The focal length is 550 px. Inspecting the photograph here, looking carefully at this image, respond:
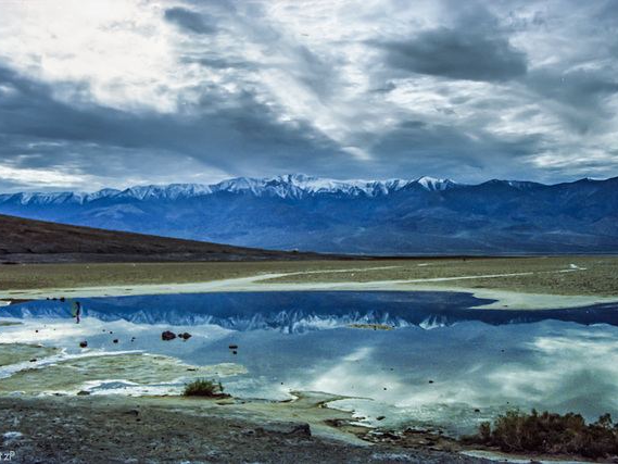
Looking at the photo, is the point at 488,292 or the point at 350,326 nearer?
the point at 350,326

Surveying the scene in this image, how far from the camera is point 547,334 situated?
57.7 ft

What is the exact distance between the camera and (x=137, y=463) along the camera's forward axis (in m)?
6.34

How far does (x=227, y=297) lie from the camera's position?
3154cm

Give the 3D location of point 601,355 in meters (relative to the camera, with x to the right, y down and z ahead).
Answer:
(7.51, 3.19, 14.28)

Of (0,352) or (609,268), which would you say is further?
(609,268)

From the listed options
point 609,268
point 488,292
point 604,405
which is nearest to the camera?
point 604,405

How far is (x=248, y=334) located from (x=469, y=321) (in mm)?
8415

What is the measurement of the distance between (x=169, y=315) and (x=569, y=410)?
57.0 ft

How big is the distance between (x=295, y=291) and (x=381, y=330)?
54.4 feet

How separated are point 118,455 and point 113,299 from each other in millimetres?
24689

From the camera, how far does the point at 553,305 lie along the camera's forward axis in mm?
24993

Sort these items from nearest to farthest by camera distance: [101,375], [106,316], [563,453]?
[563,453] < [101,375] < [106,316]

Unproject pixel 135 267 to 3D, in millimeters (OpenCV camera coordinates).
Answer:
(-21199, 4384, 66672)

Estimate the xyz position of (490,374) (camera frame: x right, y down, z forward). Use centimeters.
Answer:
(404, 318, 1234)

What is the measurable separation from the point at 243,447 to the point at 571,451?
4.47 m

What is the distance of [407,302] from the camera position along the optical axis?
27504 millimetres

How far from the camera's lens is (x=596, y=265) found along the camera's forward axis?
2544 inches

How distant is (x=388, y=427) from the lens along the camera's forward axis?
8.64m

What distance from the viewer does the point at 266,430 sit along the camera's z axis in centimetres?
773

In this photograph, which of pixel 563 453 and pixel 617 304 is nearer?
pixel 563 453

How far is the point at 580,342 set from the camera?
16041 millimetres

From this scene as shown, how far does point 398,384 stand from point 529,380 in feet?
9.28
